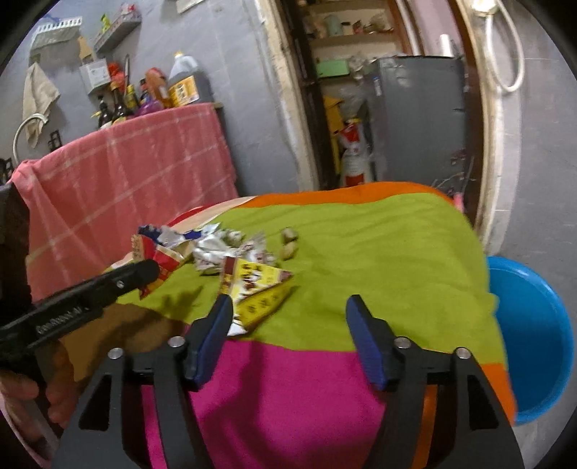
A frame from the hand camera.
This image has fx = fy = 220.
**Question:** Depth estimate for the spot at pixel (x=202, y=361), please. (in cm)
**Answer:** 6.6cm

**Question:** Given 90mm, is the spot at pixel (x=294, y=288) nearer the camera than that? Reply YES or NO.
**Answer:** NO

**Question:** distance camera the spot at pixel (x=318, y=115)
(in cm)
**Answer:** 128.6cm

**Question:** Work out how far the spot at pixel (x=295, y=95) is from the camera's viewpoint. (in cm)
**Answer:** 59.0cm

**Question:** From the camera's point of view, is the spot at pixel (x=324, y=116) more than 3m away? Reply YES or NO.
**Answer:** NO

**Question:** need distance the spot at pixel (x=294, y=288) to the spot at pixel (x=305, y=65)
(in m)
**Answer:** 1.501m

